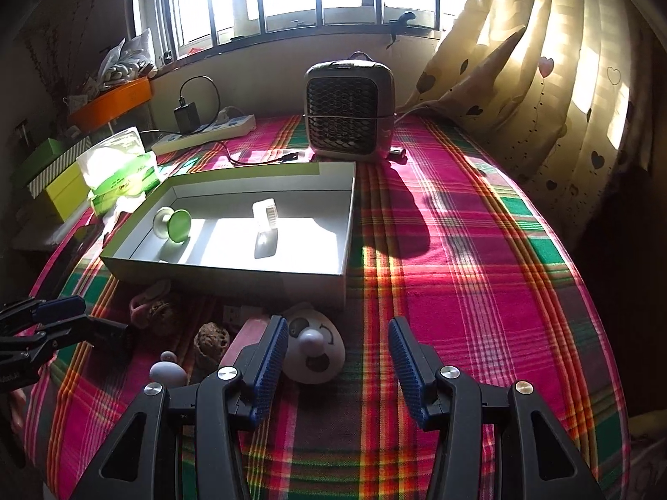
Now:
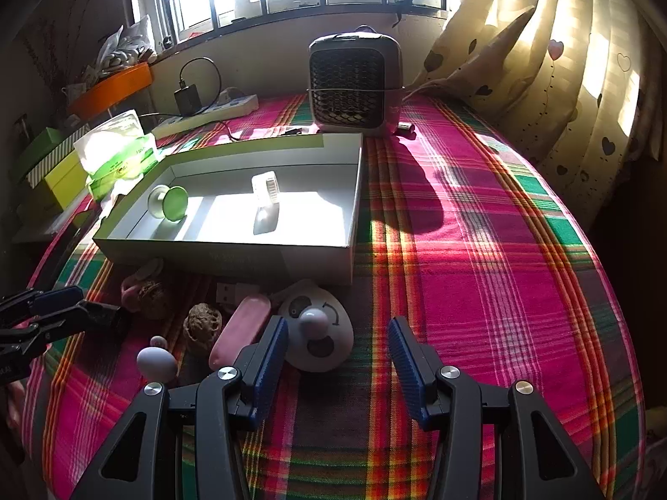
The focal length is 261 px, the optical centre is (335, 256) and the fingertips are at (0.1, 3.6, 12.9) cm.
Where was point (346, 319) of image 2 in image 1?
[339, 339]
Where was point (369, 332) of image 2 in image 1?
[360, 349]
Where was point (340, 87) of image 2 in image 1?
[335, 114]
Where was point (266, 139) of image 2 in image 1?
[264, 164]
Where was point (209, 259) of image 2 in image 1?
[213, 281]
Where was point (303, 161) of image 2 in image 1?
[300, 187]
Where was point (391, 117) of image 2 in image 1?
[384, 141]
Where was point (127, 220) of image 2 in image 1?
[132, 239]
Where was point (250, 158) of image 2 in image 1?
[249, 183]
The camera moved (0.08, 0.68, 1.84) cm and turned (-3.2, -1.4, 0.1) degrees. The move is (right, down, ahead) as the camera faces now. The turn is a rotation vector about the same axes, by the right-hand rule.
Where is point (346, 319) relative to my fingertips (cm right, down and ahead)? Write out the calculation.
Same point in image 1: (339, 339)
Lens distortion: small
Without the rotation = (339, 339) rotated by (3.2, 1.4, -0.1) degrees = (345, 323)
Shift in y = 323 - 319 = 4 px, too small to triangulate
Estimated depth ≈ 12.8 cm
Right of the camera = (x - centre x) · depth / focal length = (346 - 335) · 12.8 / 261 = 0.5 cm
Down from the camera = (y - centre y) · depth / focal length = (319 - 256) · 12.8 / 261 = 3.1 cm
From the fingertips = (right, down, depth) - fingertips = (0.5, 3.1, 12.8) - (0.1, 3.6, 12.9) = (0.4, -0.5, -0.1) cm
Between the fingers? yes
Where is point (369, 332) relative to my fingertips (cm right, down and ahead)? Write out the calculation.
Same point in image 1: (360, 349)
Lens distortion: small
Without the rotation = (360, 349) rotated by (3.2, 1.4, -0.1) degrees = (366, 333)
Shift in x = 366 - 369 = -3 px, too small to triangulate
Estimated depth ≈ 13.9 cm
Right of the camera ≈ 1.8 cm
Down from the camera ≈ 4.2 cm
From the fingertips = (right, down, depth) - fingertips = (1.8, 4.2, 13.9) - (0.1, 3.6, 12.9) = (1.7, 0.6, 1.0) cm
Between the fingers? maybe
